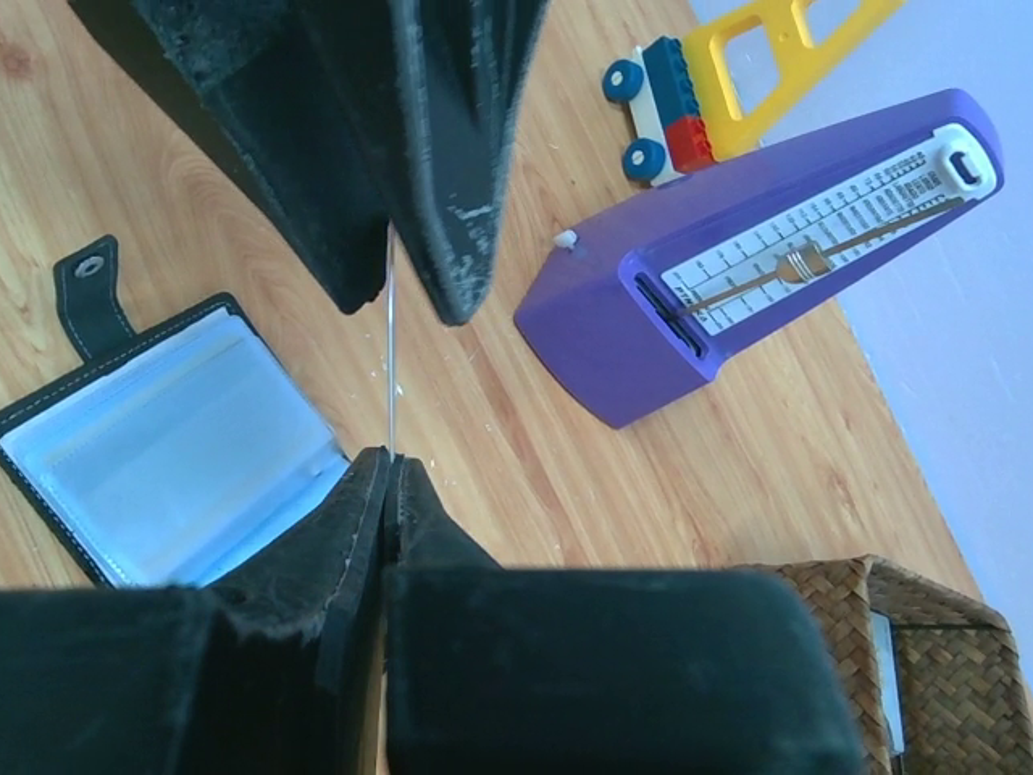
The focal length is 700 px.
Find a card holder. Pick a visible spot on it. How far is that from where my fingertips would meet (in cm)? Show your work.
Where the fingertips would meet: at (389, 467), depth ≈ 14.9 cm
Card holder: at (170, 452), depth ≈ 24.2 cm
Forward = object depth − fingertip depth = 24.2 − 14.9 = 9.3 cm
Right of the fingertips ≈ -8.1 cm
Down from the fingertips ≈ 0.6 cm
Straight-line distance = √(forward² + right² + down²) = √(9.3² + (-8.1)² + 0.6²) = 12.3 cm
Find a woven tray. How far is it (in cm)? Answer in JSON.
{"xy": [964, 706], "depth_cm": 44.2}
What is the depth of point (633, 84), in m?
0.481
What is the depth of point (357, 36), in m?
0.091
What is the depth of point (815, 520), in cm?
49.3
